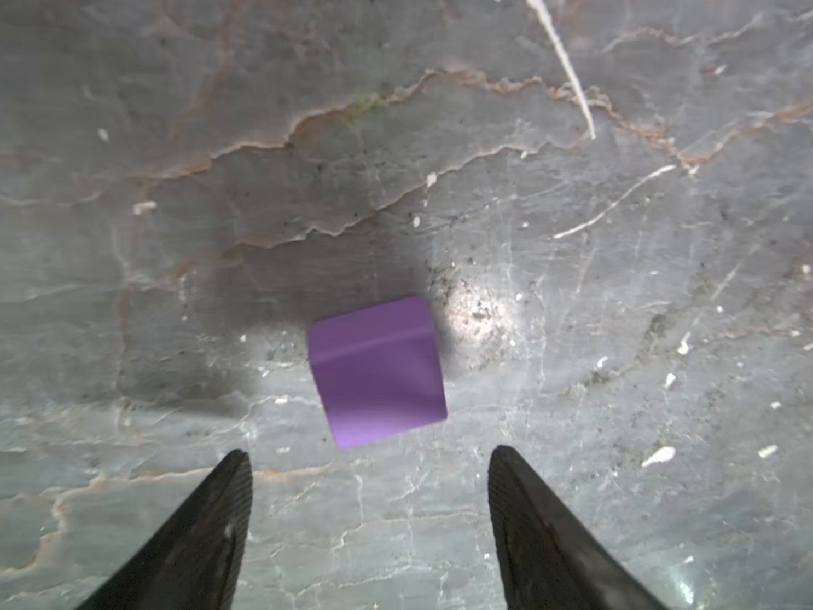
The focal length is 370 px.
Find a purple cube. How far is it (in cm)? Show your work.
Pixel: (378, 370)
Edges: (363, 309), (397, 434)
Span in the image = √((397 - 363)² + (434 - 309)²) = 130 px
Physical span ≈ 3.1 cm
Depth = focal length · physical span / span in the image = 370 · 3.1 / 130 = 8.8 cm
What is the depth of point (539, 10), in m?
0.073
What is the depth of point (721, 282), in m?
0.109
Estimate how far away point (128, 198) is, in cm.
7.8
